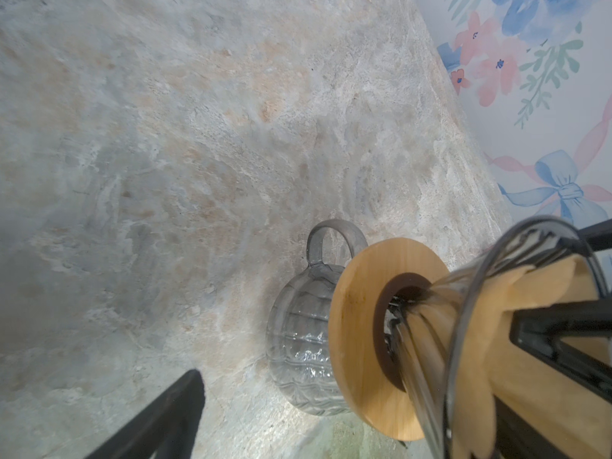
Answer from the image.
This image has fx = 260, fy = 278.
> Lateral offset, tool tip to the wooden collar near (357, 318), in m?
right 0.015 m
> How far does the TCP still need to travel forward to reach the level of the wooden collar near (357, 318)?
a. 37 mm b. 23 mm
a
